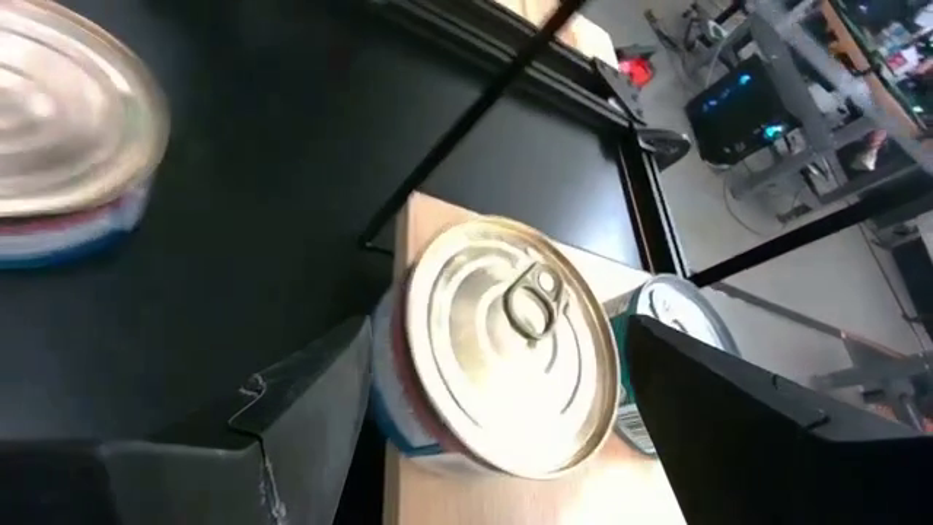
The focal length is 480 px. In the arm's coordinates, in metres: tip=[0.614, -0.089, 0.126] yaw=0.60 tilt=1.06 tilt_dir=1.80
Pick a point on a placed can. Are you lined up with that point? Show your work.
Placed can: at (496, 350)
Where the gripper would land if it went straight down: (435, 382)
Offset right in the image ≈ 0.021 m
Offset up in the image ≈ 0.013 m
Image right, in the arm's axes = (cos(yaw), sin(yaw)) = (cos(0.60), sin(0.60)) = (0.825, 0.565)
Image up, in the arm's axes = (-sin(yaw), cos(yaw)) = (-0.565, 0.825)
Move = offset right × image right + offset up × image up = 0.021 × (0.825, 0.565) + 0.013 × (-0.565, 0.825) = (0.010, 0.023) m
New position = tip + move = (0.614, -0.089) + (0.010, 0.023) = (0.624, -0.066) m
Distance to move = √(0.010² + 0.023²) = 0.025 m
Lined up (within 0.02 m)? 0.025 ≥ 0.02, so no
